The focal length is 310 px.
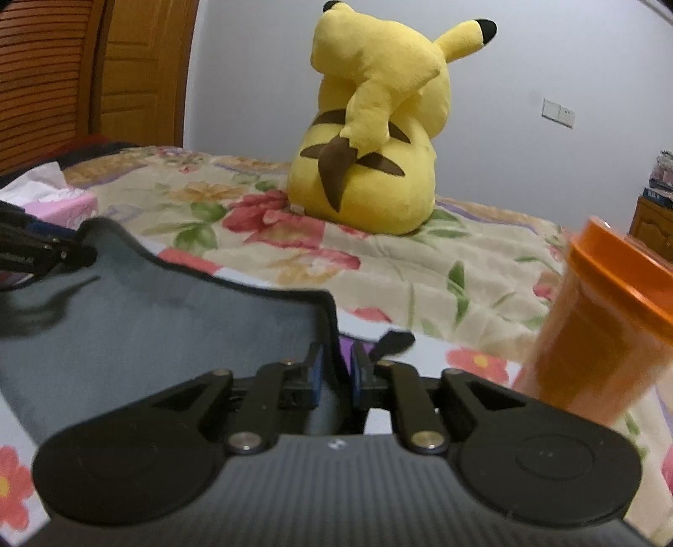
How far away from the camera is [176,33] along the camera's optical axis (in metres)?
1.136

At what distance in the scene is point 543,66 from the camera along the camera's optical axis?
91.4 cm

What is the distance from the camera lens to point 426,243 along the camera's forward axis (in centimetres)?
42.4

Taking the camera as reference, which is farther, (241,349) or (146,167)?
(146,167)

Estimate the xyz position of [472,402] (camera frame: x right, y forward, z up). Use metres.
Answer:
(0.033, 0.068, -0.031)

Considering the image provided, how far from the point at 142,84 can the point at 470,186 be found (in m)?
1.705

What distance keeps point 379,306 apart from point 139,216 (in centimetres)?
38.2

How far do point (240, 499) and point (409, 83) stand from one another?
42.6 cm

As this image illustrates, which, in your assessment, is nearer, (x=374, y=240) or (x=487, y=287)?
(x=487, y=287)

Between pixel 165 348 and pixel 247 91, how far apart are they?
5.332 feet

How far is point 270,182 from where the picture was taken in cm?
60.9

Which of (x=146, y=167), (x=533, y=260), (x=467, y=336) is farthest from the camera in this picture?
(x=146, y=167)

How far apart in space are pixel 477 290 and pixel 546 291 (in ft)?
0.440

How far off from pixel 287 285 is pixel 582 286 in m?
0.255

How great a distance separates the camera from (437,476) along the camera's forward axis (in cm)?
4.5

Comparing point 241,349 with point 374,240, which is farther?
point 374,240

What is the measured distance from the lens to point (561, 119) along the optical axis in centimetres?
99.6

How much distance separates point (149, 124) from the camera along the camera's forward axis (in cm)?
129.1

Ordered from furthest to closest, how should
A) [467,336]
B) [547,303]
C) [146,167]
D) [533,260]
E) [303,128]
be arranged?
[303,128] > [146,167] > [533,260] > [547,303] > [467,336]

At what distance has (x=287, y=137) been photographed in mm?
1442

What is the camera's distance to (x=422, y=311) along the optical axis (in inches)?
11.58

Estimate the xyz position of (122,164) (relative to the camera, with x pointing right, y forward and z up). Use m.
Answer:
(-0.510, 0.568, 0.265)

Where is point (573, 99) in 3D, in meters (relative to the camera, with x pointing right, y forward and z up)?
(1.058, 0.924, 0.799)
